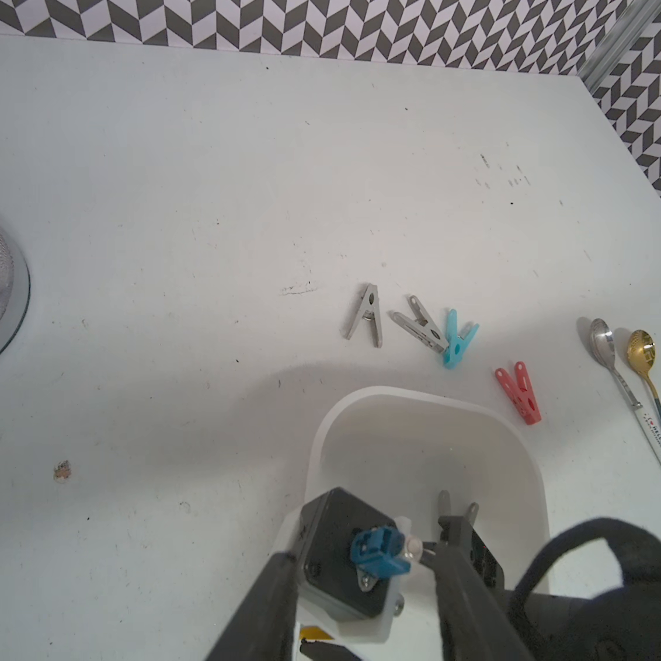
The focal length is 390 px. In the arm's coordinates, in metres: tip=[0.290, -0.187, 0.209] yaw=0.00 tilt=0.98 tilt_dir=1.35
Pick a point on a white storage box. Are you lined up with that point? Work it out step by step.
White storage box: at (396, 397)
Going straight down, the gripper lands at: (305, 556)
Gap right in the image ≈ 0.082 m
Gap up in the image ≈ 0.090 m
Image right, in the arm's axes = (cos(yaw), sin(yaw)) = (cos(0.00), sin(0.00)) = (1.000, 0.000)
Image up, in the arm's axes = (-sin(yaw), cos(yaw)) = (0.000, 1.000)
Move = gap right × image right + gap up × image up = 0.082 × (1.000, 0.000) + 0.090 × (0.000, 1.000) = (0.082, 0.090) m
New position = tip + move = (0.290, -0.187) + (0.082, 0.090) = (0.372, -0.097) m
Length of the move = √(0.082² + 0.090²) = 0.122 m
Lined up (within 0.02 m)? 0.122 ≥ 0.02, so no
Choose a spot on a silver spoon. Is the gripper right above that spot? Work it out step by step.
Silver spoon: at (607, 354)
Going straight down, the gripper lands at: (305, 556)
Gap right in the image ≈ 0.357 m
Gap up in the image ≈ 0.178 m
Image right, in the arm's axes = (cos(yaw), sin(yaw)) = (cos(0.00), sin(0.00)) = (1.000, 0.000)
Image up, in the arm's axes = (-sin(yaw), cos(yaw)) = (0.000, 1.000)
Move = gap right × image right + gap up × image up = 0.357 × (1.000, 0.000) + 0.178 × (0.000, 1.000) = (0.357, 0.178) m
New position = tip + move = (0.290, -0.187) + (0.357, 0.178) = (0.647, -0.009) m
Length of the move = √(0.357² + 0.178²) = 0.399 m
Lined up (within 0.02 m)? 0.399 ≥ 0.02, so no
